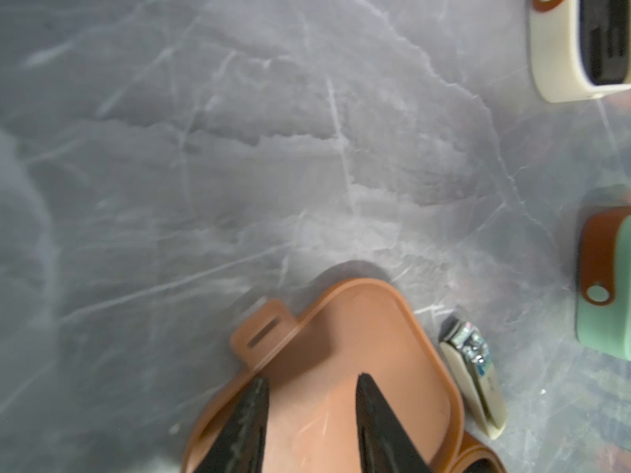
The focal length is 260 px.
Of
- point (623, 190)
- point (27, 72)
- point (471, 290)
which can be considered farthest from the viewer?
point (623, 190)

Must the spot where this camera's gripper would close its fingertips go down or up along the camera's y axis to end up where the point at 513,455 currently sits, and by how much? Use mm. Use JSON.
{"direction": "down", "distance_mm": 95}

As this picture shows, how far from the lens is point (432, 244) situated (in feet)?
0.435

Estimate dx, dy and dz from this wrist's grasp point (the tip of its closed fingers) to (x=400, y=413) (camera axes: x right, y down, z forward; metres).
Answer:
(0.040, 0.028, 0.031)

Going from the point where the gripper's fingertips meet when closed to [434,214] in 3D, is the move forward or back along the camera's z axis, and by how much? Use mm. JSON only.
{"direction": "forward", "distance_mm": 37}

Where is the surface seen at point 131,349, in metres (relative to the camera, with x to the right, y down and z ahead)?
(-0.056, 0.032, 0.080)

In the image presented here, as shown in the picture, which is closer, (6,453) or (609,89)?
(6,453)

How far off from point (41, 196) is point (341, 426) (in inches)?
5.03

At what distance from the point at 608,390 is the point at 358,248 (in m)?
0.338

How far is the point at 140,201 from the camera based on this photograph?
0.078 m

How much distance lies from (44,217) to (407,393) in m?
0.150

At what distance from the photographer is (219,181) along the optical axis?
87 millimetres

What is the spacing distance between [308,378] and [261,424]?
28 millimetres

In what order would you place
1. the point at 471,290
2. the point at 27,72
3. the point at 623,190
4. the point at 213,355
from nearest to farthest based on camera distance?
1. the point at 27,72
2. the point at 213,355
3. the point at 471,290
4. the point at 623,190

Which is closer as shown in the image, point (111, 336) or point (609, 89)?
point (111, 336)

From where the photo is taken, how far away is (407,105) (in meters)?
0.118

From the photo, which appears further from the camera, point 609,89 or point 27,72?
point 609,89

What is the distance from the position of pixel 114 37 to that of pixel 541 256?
0.246 meters

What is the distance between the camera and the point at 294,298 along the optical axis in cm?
10.2

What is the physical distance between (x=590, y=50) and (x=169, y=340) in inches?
10.02

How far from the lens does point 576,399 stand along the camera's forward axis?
226mm

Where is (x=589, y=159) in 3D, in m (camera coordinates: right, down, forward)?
(0.209, -0.055, 0.201)

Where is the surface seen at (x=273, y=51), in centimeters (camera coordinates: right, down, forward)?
(-1.4, -6.0, 9.2)

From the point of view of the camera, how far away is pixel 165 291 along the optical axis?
0.272 ft

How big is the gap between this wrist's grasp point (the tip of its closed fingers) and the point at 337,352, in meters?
0.018

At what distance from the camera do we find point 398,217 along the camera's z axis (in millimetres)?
122

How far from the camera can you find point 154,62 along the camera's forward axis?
7.7 cm
